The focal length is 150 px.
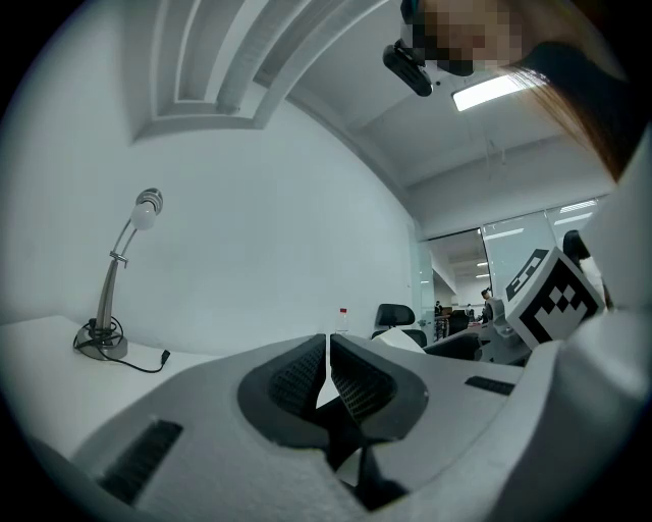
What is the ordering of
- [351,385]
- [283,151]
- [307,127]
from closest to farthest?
[351,385], [283,151], [307,127]

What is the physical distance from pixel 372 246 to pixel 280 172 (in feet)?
2.844

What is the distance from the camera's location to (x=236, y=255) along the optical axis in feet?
1.811

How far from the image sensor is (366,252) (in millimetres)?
1155

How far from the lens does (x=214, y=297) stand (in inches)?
18.55

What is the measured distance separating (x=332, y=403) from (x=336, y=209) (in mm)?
992

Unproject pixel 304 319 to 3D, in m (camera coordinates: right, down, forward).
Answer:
(-0.106, 0.286, 0.707)

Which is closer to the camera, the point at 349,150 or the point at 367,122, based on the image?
the point at 349,150

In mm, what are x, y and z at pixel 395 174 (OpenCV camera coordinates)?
(1268, -1559, 2460)

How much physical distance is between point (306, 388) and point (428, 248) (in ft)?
9.426

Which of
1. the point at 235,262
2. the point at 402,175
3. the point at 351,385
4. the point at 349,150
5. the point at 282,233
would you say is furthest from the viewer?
the point at 402,175

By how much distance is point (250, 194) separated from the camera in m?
0.623

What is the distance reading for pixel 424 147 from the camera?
76.42 inches

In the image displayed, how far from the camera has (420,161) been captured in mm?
2219

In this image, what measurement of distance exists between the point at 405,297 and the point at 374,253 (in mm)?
754

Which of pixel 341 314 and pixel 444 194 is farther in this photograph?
pixel 444 194

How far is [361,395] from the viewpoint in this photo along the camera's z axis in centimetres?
6.8

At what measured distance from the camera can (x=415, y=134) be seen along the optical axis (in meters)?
1.769

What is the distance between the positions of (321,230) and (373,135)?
216.4 cm

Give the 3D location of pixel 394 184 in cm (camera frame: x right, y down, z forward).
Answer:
(117.5, -130.9, 235.7)

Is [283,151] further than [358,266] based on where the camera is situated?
No

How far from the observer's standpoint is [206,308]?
1.457 ft

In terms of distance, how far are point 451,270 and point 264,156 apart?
280.31 inches
